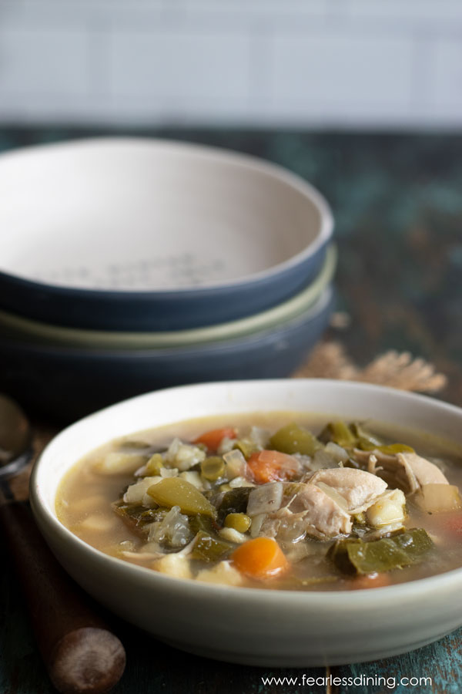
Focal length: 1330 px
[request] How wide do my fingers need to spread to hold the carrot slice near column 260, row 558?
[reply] 18 millimeters
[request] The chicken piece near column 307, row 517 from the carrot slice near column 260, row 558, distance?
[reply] 28 millimeters
